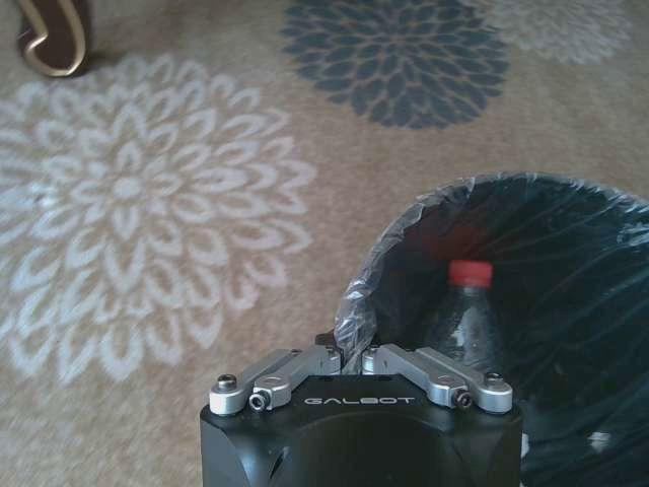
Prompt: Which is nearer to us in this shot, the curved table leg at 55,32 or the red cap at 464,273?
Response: red cap

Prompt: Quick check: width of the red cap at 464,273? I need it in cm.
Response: 1.6

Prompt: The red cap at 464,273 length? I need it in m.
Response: 0.026

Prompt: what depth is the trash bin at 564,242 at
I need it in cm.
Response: 23.5

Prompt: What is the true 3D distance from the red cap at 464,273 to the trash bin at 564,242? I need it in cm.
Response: 6.0

